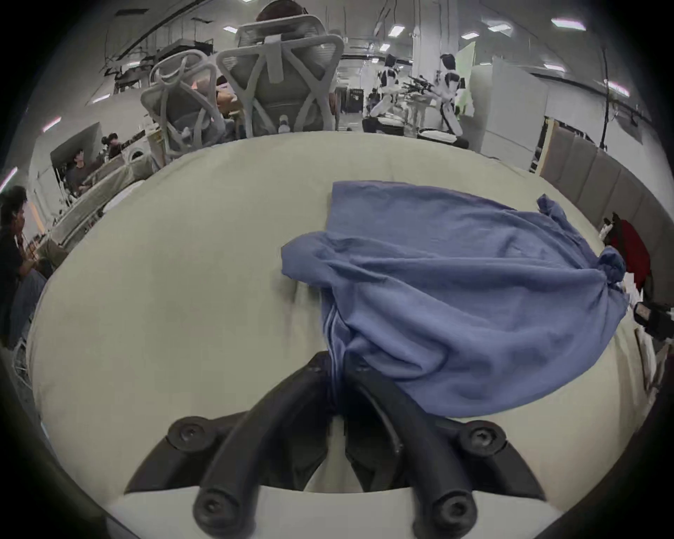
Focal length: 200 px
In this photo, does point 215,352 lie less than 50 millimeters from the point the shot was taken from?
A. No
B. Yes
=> A
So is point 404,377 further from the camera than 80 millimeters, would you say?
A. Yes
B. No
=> A
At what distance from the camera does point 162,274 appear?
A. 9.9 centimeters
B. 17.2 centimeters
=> B
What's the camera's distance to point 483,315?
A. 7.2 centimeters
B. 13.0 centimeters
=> B
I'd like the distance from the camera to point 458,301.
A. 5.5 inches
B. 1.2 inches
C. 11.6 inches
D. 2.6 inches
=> A
